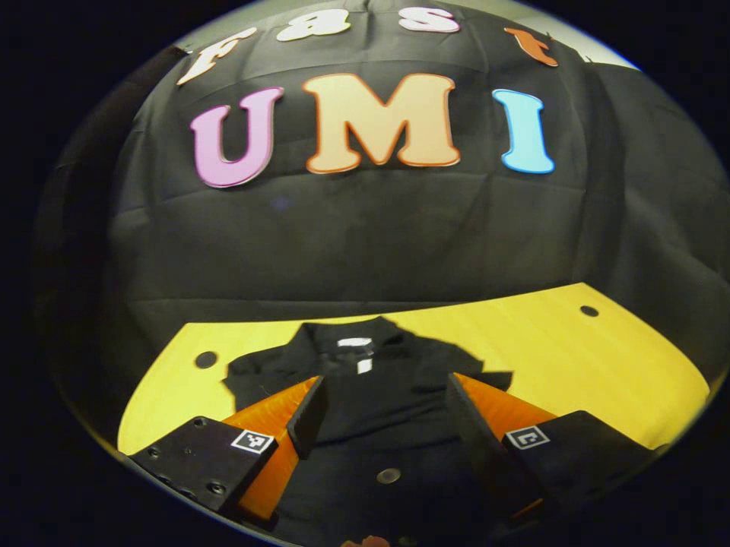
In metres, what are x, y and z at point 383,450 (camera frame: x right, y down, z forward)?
(0.014, 0.217, 0.194)

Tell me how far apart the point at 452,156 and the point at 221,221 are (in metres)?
0.609

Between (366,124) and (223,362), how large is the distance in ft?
2.028

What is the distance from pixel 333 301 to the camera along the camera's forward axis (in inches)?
25.19

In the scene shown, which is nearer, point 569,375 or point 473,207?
point 569,375

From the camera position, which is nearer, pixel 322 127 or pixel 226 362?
pixel 226 362

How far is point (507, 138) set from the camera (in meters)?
0.422

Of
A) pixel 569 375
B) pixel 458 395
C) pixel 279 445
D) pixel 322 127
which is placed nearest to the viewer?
pixel 279 445

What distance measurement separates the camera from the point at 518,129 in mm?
404

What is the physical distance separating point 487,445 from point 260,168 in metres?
0.658

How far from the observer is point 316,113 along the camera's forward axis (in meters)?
0.438

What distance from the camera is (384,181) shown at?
0.512 metres

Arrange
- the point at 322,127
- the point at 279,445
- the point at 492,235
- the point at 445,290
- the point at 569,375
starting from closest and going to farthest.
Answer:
the point at 279,445
the point at 569,375
the point at 322,127
the point at 492,235
the point at 445,290

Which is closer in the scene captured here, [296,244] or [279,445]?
[279,445]

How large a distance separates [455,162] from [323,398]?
554mm

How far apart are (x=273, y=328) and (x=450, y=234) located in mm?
465

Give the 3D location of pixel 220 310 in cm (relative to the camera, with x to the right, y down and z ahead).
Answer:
(-44.6, 12.5, 64.1)

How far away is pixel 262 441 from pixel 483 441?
0.086 m

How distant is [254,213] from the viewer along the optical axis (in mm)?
556

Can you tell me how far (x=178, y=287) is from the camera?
23.68 inches

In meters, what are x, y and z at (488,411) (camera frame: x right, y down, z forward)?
(0.056, 0.073, 0.084)

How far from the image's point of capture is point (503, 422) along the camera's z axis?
0.072 m

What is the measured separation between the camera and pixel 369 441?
21.0 centimetres
